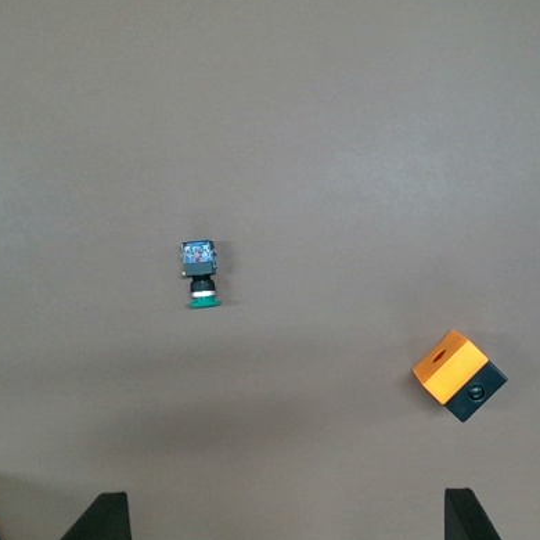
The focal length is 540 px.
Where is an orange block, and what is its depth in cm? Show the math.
Location: (450, 364)
Edge pixels: (426, 389), (472, 343)
Apparent span = √((472 - 426)² + (389 - 343)²) = 65 px
Physical span ≈ 7.2 cm
Distance from the camera = focal length · physical span / apparent span = 540 · 7.2 / 65 = 59.8 cm
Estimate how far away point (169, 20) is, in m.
0.62
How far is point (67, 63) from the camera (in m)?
0.62
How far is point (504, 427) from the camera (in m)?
0.68
